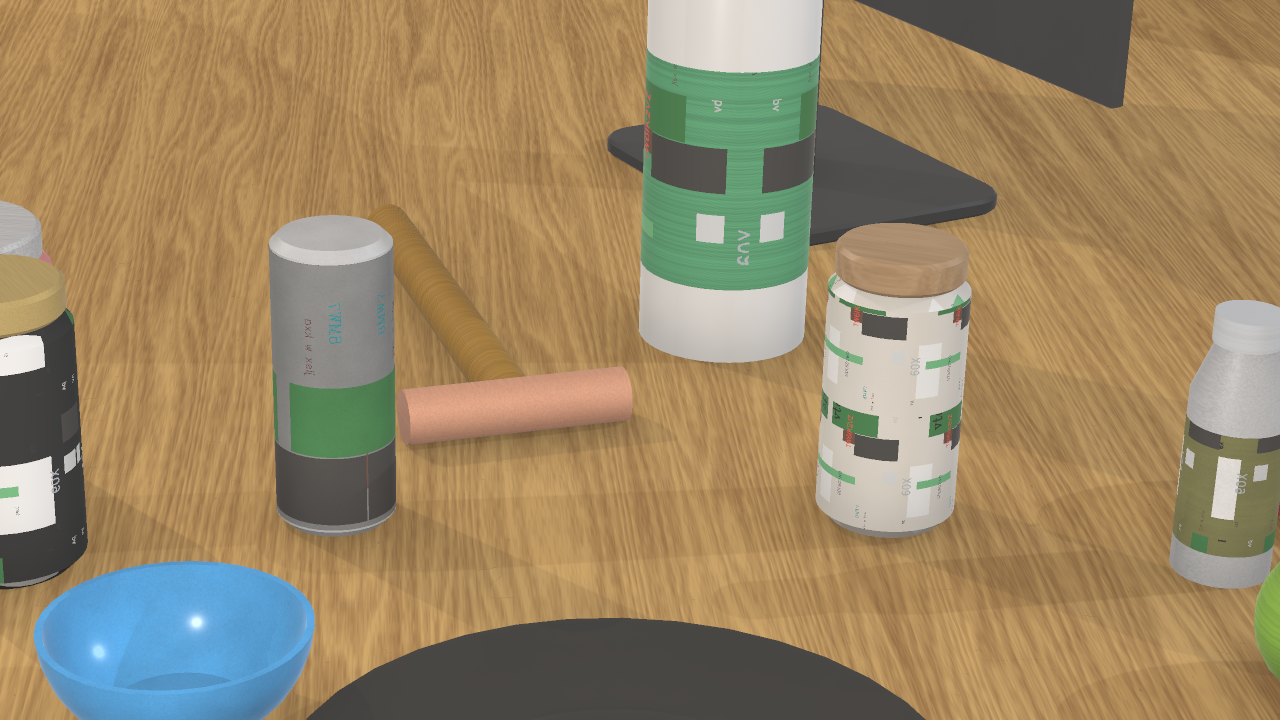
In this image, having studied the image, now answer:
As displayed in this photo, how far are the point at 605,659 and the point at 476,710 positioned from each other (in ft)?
0.199

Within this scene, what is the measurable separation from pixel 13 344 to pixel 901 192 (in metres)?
0.667

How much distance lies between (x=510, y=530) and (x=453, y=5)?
89.4 cm

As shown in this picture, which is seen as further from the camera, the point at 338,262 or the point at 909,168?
the point at 909,168

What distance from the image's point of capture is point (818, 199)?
1.539 m

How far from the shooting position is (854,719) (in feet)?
3.205

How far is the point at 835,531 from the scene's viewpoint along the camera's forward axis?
3.777 ft

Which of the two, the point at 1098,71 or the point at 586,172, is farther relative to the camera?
the point at 586,172

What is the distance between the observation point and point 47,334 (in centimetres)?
104.8

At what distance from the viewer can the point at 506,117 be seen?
170.5cm

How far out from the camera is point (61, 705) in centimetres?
99.4

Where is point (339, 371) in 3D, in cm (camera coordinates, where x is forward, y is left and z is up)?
(109.9, 12.8, -0.5)

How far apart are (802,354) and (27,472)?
17.42 inches

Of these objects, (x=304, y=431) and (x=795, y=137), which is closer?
(x=304, y=431)

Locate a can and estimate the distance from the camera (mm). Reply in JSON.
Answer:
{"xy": [333, 374], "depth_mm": 1099}

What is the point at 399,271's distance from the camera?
1.394 metres

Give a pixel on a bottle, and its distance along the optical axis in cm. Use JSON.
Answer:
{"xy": [1231, 453], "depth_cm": 108.7}

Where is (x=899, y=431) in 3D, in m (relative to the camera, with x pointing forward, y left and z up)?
(1.120, -0.113, -0.031)

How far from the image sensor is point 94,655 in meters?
0.998
